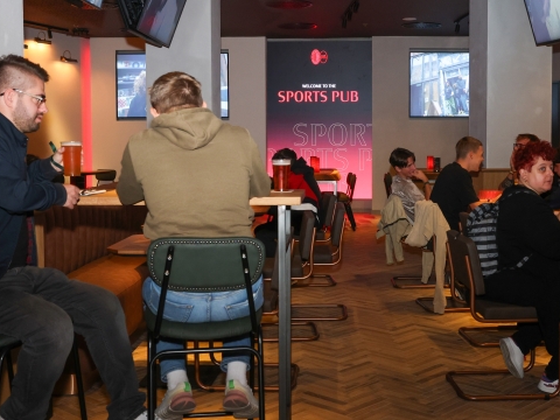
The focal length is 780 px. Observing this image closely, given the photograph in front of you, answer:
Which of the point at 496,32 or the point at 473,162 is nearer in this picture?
the point at 473,162

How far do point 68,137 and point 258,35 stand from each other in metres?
3.79

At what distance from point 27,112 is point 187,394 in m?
1.22

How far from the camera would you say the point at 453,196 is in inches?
245

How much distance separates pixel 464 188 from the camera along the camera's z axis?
6.19 metres

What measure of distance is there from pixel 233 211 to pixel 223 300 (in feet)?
1.07

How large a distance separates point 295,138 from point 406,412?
11.0 meters

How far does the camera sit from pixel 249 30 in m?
13.3

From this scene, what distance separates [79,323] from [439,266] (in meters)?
3.51

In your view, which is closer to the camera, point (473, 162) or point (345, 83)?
point (473, 162)

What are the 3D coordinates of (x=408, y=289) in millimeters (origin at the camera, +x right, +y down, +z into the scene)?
(1178, 730, 7135)

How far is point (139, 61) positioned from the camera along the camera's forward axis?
14.1 metres

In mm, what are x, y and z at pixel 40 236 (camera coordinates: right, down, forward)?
(-1195, 131, 3894)

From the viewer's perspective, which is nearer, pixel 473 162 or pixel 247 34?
pixel 473 162

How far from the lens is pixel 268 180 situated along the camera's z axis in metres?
3.01

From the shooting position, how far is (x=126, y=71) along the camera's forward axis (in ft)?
46.2

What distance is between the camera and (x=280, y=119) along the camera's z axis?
14.6 metres

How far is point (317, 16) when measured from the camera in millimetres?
12023

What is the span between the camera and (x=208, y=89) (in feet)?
23.5

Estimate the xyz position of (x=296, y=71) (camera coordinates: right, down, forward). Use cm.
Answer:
(31, -257, 1452)

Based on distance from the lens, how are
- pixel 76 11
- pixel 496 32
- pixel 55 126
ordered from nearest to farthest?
pixel 496 32, pixel 76 11, pixel 55 126

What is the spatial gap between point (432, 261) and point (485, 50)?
2.58 m

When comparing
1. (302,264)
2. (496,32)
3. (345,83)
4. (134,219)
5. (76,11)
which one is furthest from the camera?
(345,83)
